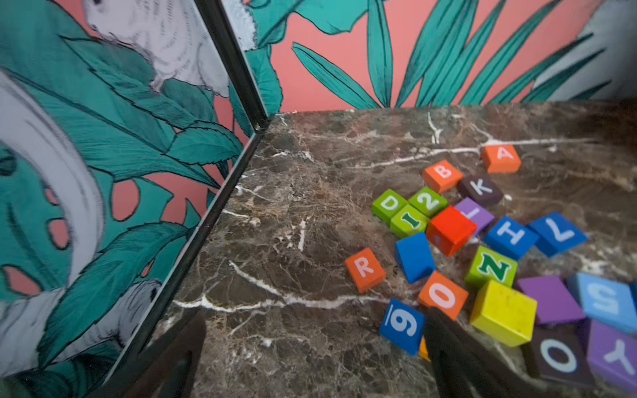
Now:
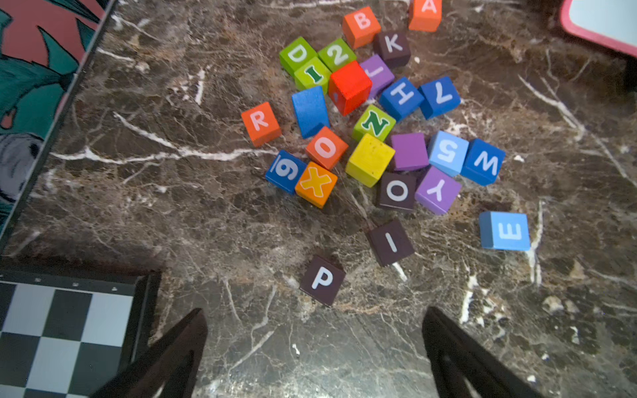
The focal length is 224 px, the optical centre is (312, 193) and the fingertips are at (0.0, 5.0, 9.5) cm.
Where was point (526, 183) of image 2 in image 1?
out of view
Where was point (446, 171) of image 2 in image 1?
[616, 326]
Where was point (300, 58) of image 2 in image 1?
[392, 206]
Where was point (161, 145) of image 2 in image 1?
[267, 291]
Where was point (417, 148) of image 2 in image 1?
[560, 296]
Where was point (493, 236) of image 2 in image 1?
out of view
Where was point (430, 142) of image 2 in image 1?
[571, 286]
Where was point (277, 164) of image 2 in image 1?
[391, 315]
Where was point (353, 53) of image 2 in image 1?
[442, 198]
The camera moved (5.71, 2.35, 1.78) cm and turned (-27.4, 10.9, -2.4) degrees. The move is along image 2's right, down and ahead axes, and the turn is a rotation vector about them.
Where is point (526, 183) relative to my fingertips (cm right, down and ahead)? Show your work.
Match in image 1: out of view, so can't triangulate
Depth ≈ 21.1 cm
Right of the camera = (x - centre x) × depth / focal length = (526 - 312) × 21.1 / 224 = 20.2 cm
Down from the camera = (y - centre y) × depth / focal length = (183 - 193) × 21.1 / 224 = -0.9 cm
From the fingertips = (right, down, depth) - fingertips = (20.2, -0.9, 21.1) - (0.0, 5.0, 9.5) = (20.2, -5.9, 11.6) cm
If I closed now, would that point be between the fingertips? no
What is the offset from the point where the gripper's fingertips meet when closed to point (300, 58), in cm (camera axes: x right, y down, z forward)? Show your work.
Match in image 1: (392, 206)
Lens distortion: small
Corrected for the turn = (392, 206) rotated by (27.4, -10.9, 2.4) degrees = (352, 98)
Disparity in x = 352 - 300 = 52 px
Pixels from centre = 352 - 312 = 40 px
Depth = (focal length × move right - pixels from centre × move ahead) / disparity = (224 × 5.71 - 40 × 1.78) / 52 = (1279.04 - 71.2) / 52 = 1207.84 / 52 = 23.2 cm
Right of the camera ≈ -1.3 cm
Down from the camera ≈ -13.0 cm
From the fingertips = (right, down, depth) - fingertips = (-1.3, -13.0, 23.2) - (0.0, 5.0, 9.5) = (-1.3, -18.0, 13.7) cm
If I closed now, would that point be between the fingertips? no
